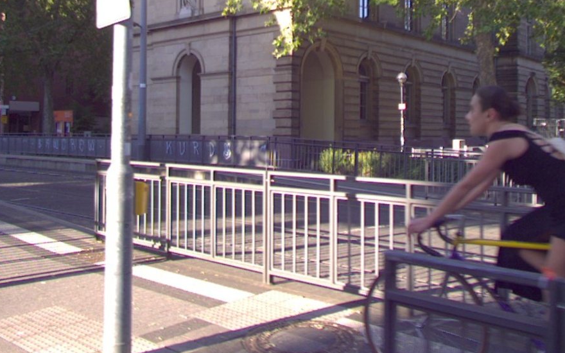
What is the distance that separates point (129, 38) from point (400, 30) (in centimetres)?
1386

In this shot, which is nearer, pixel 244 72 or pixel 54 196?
pixel 54 196

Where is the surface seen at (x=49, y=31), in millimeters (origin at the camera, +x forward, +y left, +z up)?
(35792, 13296, 8039)

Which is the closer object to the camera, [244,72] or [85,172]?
[85,172]

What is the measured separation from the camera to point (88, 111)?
5736 cm

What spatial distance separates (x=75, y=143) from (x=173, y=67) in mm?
6517

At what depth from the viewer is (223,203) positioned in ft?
39.7

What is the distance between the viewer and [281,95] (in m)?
25.4

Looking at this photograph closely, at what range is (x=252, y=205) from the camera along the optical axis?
1191cm

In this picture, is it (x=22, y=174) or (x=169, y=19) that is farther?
(x=169, y=19)

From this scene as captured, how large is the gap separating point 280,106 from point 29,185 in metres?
12.1

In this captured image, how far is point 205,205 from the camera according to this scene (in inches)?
456

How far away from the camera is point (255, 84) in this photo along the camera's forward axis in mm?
26474

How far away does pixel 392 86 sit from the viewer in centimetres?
3098

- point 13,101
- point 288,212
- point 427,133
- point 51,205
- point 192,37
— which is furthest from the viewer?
point 13,101

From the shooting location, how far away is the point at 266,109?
2609 centimetres

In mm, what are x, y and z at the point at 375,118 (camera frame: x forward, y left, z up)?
(30147, -4394, 2675)

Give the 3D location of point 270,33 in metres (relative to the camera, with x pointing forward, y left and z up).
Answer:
(25.74, 0.49, 5.67)

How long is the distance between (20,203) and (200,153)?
28.3 ft

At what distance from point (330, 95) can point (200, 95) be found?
5.80 metres

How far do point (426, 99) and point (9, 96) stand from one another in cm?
3506

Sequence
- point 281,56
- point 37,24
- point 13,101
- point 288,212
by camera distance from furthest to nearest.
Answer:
1. point 13,101
2. point 37,24
3. point 281,56
4. point 288,212

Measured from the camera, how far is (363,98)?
30.2m
